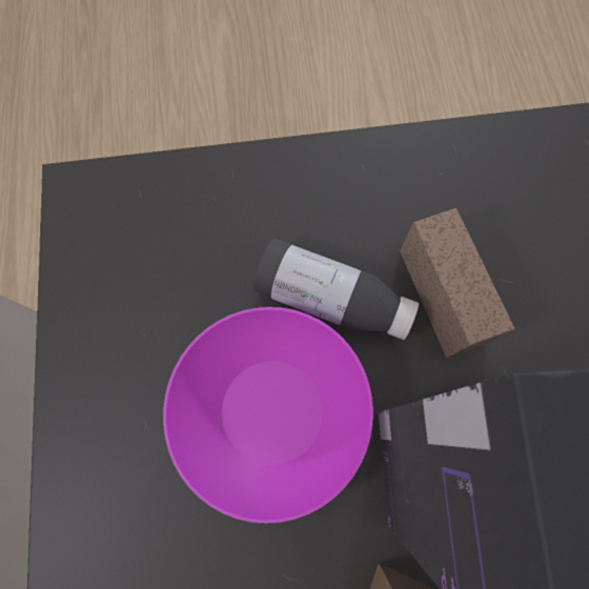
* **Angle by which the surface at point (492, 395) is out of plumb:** 0 degrees
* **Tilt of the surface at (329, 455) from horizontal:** 49 degrees
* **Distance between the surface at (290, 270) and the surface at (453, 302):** 11.7 cm
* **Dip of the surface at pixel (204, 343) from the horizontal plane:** 64 degrees
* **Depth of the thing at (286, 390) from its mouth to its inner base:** 4.2 cm
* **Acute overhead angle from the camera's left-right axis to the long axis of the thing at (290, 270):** 22 degrees
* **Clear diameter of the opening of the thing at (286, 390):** 13.9 cm
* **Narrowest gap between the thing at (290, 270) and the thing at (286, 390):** 1.4 cm
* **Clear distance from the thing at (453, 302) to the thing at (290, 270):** 1.1 cm
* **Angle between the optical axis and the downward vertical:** 16 degrees
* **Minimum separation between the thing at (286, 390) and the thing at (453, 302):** 7.1 cm
